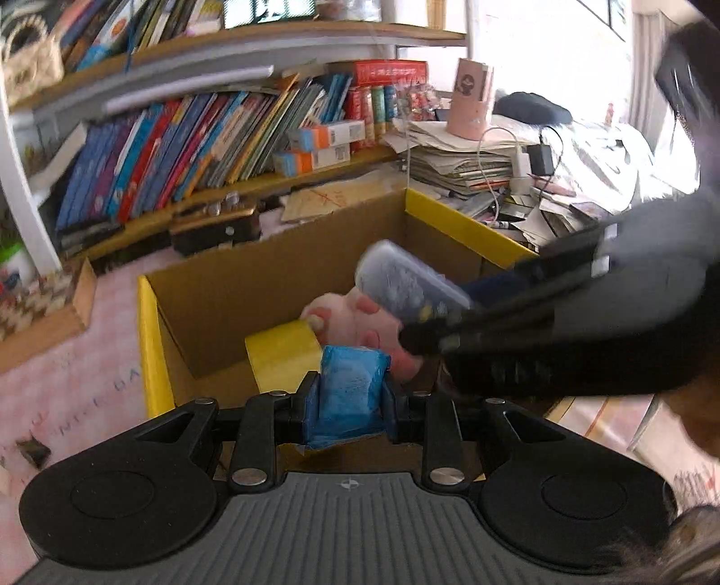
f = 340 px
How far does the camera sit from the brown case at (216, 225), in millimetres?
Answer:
431 millimetres.
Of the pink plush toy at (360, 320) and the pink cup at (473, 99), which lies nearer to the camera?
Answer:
The pink plush toy.
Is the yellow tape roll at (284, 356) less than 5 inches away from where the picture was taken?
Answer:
No.
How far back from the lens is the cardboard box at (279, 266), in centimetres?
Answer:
26 centimetres.
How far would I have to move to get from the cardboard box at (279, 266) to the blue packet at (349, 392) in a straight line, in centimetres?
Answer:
15 centimetres.
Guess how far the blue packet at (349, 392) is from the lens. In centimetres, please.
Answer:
13 centimetres.
